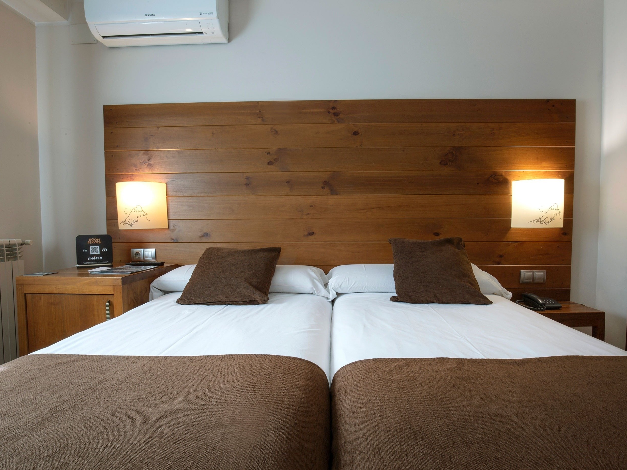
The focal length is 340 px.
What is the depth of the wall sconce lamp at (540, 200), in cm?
203.9
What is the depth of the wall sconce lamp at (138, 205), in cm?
213.3
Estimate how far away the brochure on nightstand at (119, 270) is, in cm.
193.2
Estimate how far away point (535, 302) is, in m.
1.96
